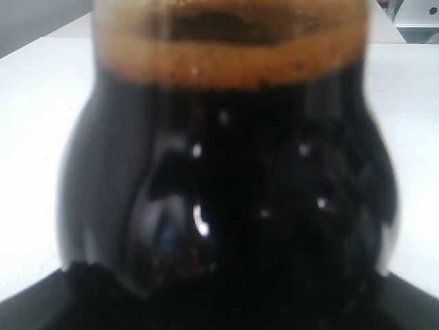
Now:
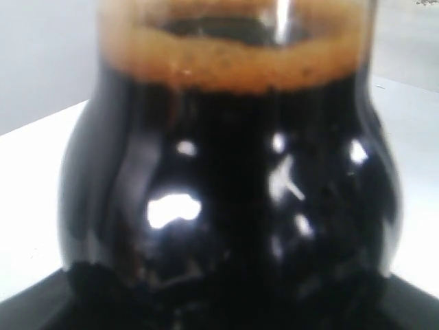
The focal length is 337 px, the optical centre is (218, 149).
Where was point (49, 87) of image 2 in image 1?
out of view
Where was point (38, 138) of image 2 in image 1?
out of view
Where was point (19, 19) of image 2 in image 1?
out of view
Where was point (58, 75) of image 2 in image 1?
out of view
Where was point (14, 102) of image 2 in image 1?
out of view
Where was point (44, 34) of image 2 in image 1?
out of view
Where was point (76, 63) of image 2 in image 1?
out of view
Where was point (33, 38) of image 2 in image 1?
out of view
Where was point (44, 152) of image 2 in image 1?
out of view
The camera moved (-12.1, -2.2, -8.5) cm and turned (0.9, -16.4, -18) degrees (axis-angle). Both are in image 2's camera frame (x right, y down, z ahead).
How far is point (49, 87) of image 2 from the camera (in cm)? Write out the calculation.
In image 1: out of view, so can't triangulate
Depth by eye ≈ 50.4 cm
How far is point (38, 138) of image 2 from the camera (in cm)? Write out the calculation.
In image 1: out of view, so can't triangulate
Depth by eye ≈ 44.4 cm
